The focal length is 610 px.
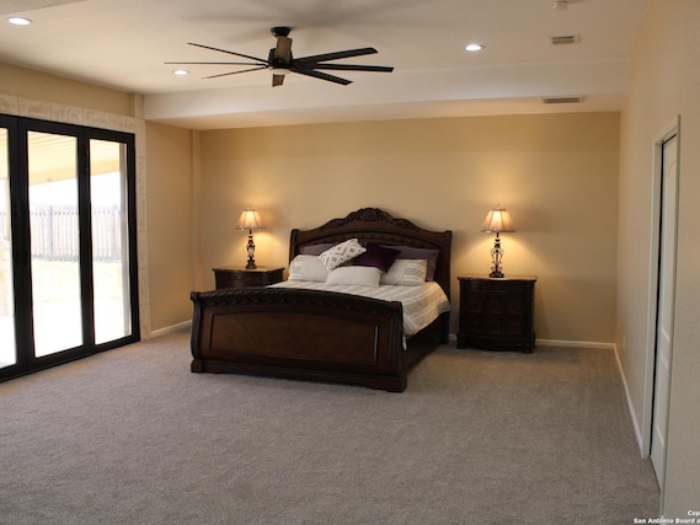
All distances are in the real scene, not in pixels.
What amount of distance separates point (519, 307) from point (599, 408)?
1.81m

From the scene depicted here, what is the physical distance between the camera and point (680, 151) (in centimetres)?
251

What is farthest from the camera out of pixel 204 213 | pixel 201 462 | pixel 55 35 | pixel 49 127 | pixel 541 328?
pixel 204 213

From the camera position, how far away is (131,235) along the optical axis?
646cm

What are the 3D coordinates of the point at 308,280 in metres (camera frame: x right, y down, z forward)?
(-0.45, 0.20, 6.49)

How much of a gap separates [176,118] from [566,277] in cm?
447

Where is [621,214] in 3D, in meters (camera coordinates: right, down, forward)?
(2.52, -0.44, 5.65)

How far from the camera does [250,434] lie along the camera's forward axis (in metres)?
3.86

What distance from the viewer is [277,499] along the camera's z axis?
9.83ft

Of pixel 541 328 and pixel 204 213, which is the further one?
pixel 204 213

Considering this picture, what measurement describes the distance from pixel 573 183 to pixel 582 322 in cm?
144

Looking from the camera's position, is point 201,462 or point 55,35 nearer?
point 201,462

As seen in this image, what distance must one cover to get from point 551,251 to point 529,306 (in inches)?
28.2

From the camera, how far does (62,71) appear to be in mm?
5443

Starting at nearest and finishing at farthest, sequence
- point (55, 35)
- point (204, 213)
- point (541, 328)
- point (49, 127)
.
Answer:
point (55, 35) → point (49, 127) → point (541, 328) → point (204, 213)

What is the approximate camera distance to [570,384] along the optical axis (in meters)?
4.96

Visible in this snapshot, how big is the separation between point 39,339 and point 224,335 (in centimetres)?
174

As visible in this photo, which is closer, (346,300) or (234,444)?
(234,444)

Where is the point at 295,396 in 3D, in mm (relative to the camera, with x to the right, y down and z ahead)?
(-410, 1016, 4607)

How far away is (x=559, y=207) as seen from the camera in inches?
248

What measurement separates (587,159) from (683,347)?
427cm

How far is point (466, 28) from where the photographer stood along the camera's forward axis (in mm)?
4256

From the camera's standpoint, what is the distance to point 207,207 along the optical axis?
7.66 meters
